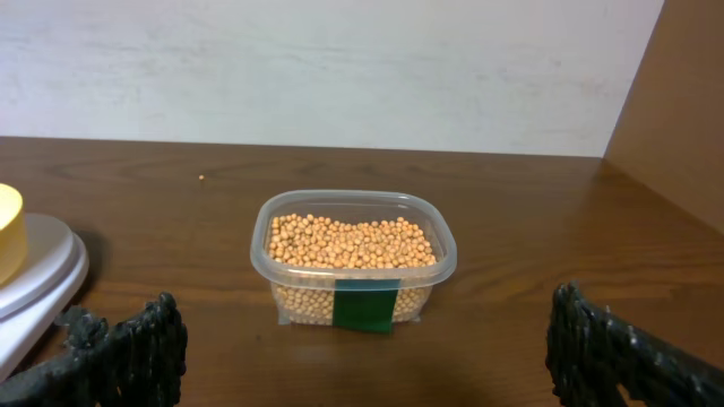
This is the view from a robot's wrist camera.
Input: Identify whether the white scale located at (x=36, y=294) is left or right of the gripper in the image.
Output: I'd say left.
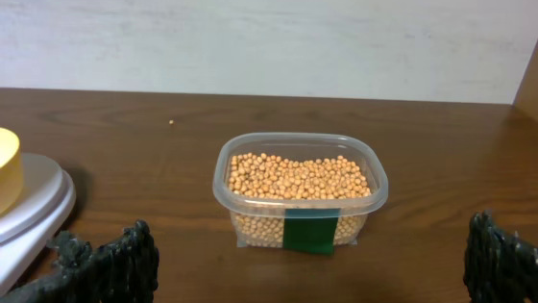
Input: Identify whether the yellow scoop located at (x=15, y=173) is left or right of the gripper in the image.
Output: I'd say left.
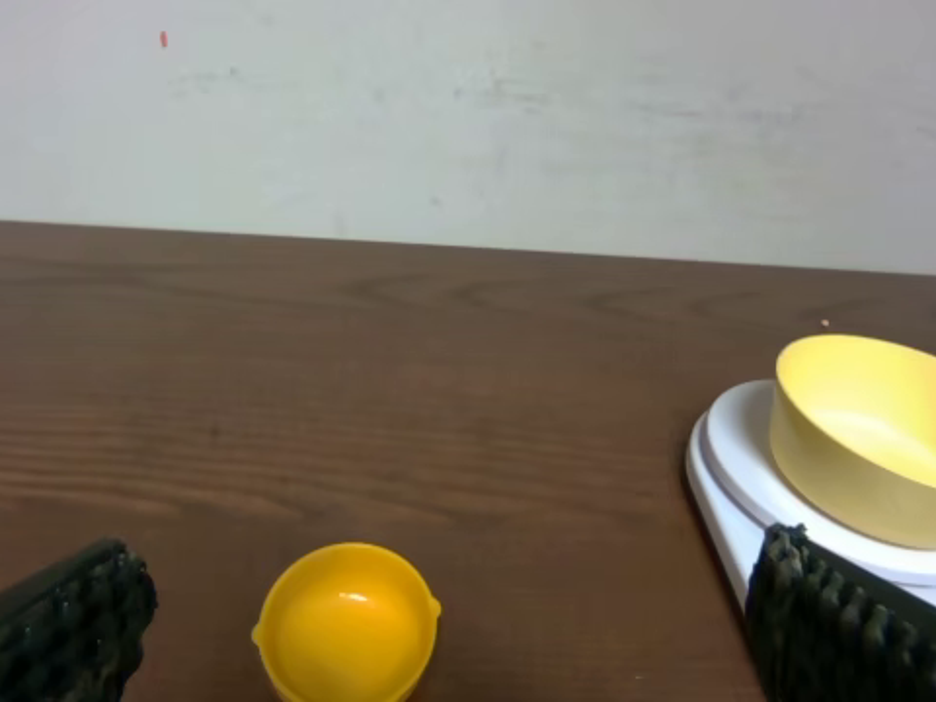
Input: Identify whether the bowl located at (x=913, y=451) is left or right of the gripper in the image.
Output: I'd say right.
